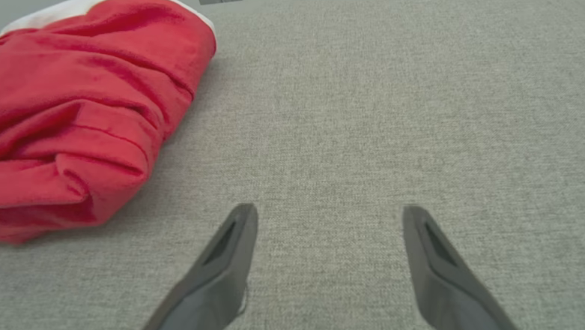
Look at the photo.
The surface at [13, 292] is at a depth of 15.6 centimeters.
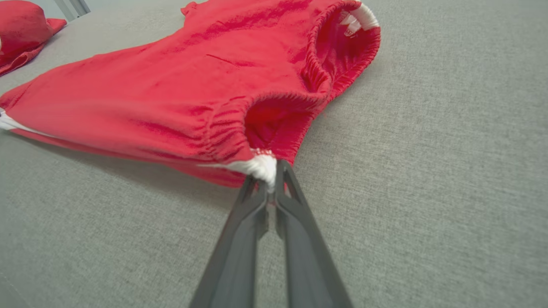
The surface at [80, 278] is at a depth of 14.3 centimeters.
